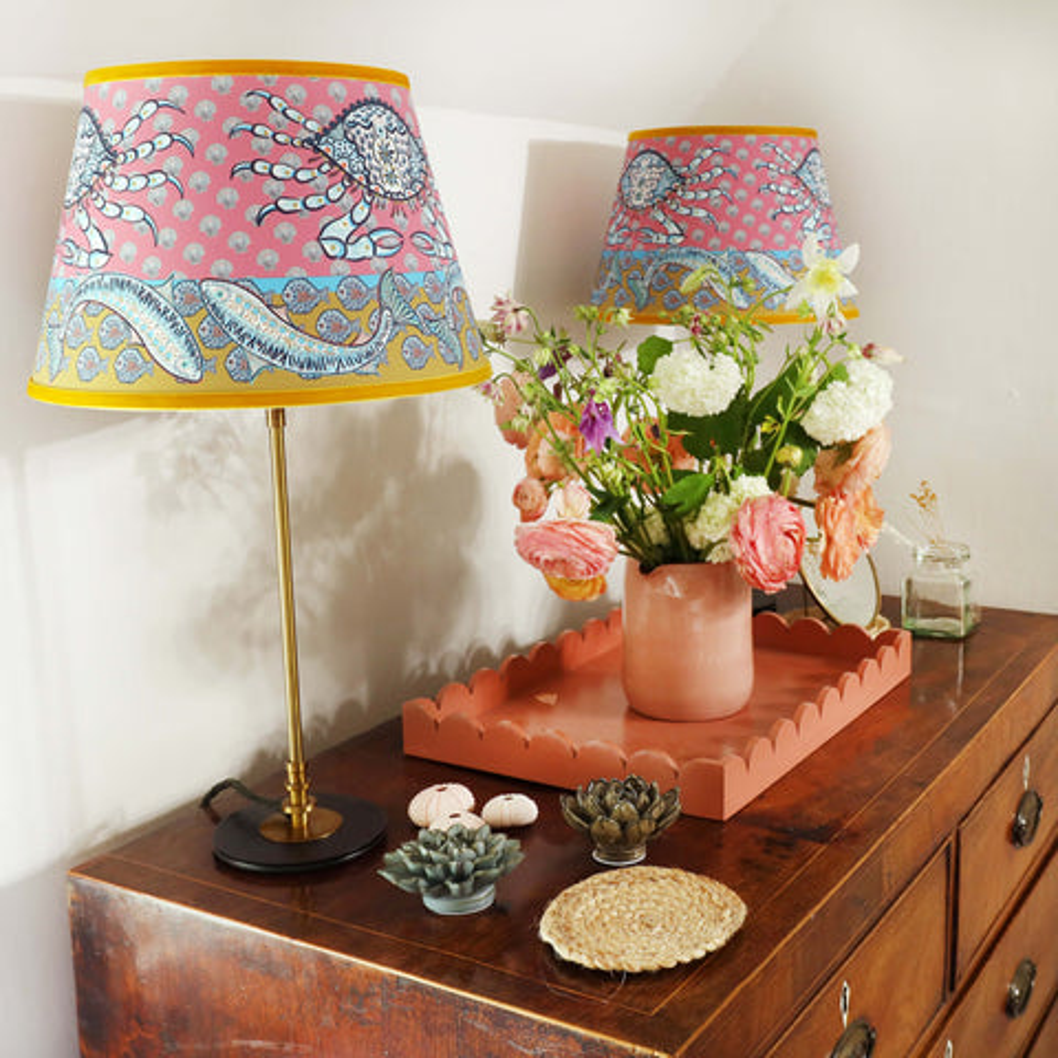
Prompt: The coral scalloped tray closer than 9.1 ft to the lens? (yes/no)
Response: Yes.

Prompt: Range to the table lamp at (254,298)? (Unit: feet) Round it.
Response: Approximately 4 ft.

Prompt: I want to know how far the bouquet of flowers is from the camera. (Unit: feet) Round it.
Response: Approximately 5 ft.

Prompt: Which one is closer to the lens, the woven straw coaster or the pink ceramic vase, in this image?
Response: The woven straw coaster.

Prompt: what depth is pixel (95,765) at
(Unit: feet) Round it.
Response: Approximately 5 ft.

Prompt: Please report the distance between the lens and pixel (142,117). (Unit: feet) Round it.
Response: Approximately 4 ft.

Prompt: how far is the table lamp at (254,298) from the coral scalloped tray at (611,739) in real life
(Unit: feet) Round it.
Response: Approximately 2 ft.

